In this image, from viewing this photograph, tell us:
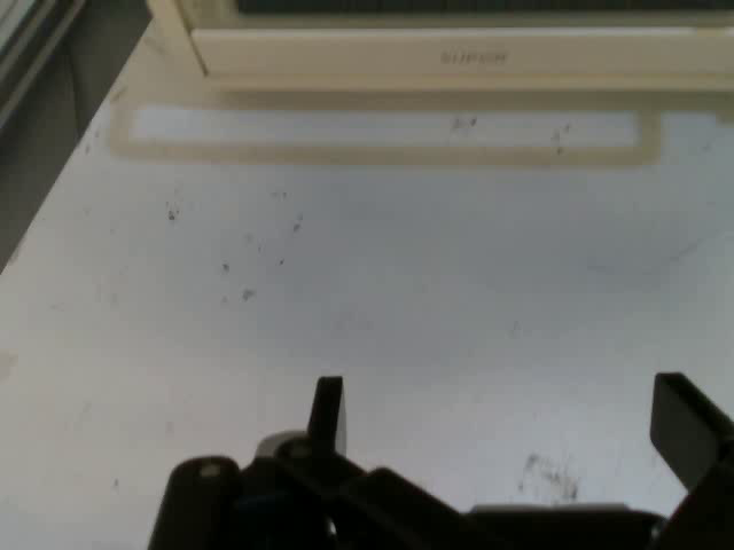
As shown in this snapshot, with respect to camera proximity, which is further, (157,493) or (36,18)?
(36,18)

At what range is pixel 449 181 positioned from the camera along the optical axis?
1.641 feet

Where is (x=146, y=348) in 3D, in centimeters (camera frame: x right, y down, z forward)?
(-14.8, 5.0, 46.6)

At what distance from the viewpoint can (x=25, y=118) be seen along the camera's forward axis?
64.3cm

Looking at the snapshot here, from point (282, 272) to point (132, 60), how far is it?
0.773 feet

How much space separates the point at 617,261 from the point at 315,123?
0.791ft

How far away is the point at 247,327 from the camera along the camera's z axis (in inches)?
18.37

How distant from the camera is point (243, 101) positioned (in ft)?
1.78

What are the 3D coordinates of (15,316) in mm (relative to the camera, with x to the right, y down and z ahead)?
(-243, 30, 483)

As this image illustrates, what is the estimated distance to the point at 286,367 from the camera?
45.3 cm

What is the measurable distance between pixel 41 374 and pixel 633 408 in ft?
1.25

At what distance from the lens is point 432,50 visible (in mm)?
462

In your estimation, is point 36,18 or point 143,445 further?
point 36,18

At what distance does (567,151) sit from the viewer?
1.650 ft

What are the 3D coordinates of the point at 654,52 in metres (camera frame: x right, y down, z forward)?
(0.184, -0.143, 0.450)

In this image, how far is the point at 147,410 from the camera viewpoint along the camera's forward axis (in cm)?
44.9

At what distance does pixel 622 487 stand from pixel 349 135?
30.3 centimetres

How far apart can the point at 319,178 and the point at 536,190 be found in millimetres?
156

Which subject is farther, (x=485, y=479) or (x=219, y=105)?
(x=219, y=105)

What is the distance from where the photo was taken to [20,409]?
1.496ft

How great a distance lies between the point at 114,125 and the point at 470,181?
0.917 feet
